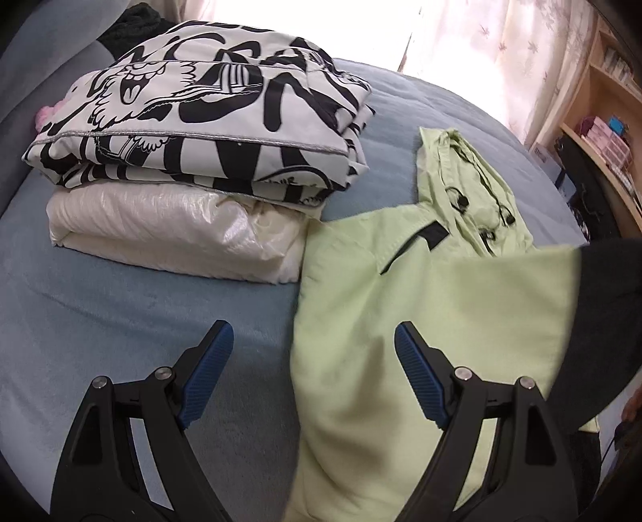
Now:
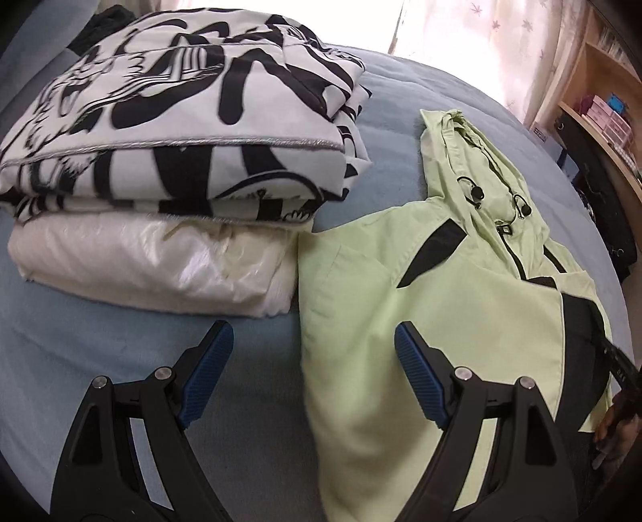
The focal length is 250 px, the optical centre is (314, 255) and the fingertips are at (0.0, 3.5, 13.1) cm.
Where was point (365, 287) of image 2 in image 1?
[354, 268]
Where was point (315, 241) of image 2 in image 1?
[321, 228]
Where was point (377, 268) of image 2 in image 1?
[366, 254]
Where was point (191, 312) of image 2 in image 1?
[217, 276]
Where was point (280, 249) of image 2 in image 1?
[296, 226]
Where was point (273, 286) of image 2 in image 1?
[288, 256]
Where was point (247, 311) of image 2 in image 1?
[266, 275]
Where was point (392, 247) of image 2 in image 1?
[382, 238]
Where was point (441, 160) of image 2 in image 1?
[432, 172]
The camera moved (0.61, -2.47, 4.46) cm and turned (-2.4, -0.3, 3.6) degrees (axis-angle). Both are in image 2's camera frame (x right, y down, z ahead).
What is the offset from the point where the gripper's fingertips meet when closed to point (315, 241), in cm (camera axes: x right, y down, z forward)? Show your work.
Match in image 1: (321, 228)
Lens distortion: small
With the camera's turn undone = (321, 228) rotated by (2.4, 0.3, -3.6) degrees = (320, 217)
Disparity in y = 217 - 241 = -24 px
Pixels from centre = 217 - 255 = -38 px
Depth = (focal length * move down - pixels from centre * move ahead) / disparity = (250 * (-2.47) - (-38) * 4.46) / (-24) = (-617.5 - (-169.48)) / (-24) = -448.02 / (-24) = 18.7 cm
Right of the camera = (x - centre x) * depth / focal length = (315 - 314) * 18.7 / 250 = 0.1 cm
Down from the camera = (y - centre y) * depth / focal length = (241 - 255) * 18.7 / 250 = -1.0 cm
Offset = (right, down, depth) - fingertips = (0.1, -1.0, 18.7) - (0.0, 3.5, 13.1) = (0.1, -4.5, 5.6) cm
Would closing now pinch that exact spot? no
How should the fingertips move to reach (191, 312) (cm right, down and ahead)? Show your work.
Match in image 1: (217, 276)
Lens distortion: too large to triangulate
Depth by eye ≈ 14.9 cm
Right of the camera ≈ -8.2 cm
Down from the camera ≈ 3.8 cm
Offset = (right, down, depth) - fingertips = (-8.2, 3.8, 14.9) - (0.0, 3.5, 13.1) = (-8.2, 0.3, 1.8) cm
Would closing now pinch that exact spot? no
